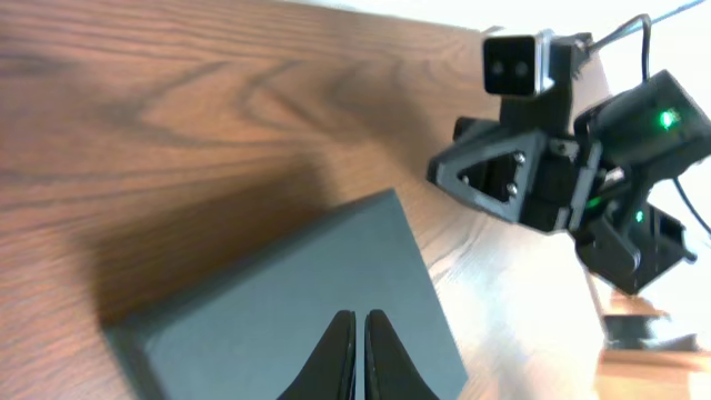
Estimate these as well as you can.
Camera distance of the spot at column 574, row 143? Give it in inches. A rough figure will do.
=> Approx. 9 inches.
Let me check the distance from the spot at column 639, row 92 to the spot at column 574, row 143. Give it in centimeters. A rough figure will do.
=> Approx. 8 centimeters.
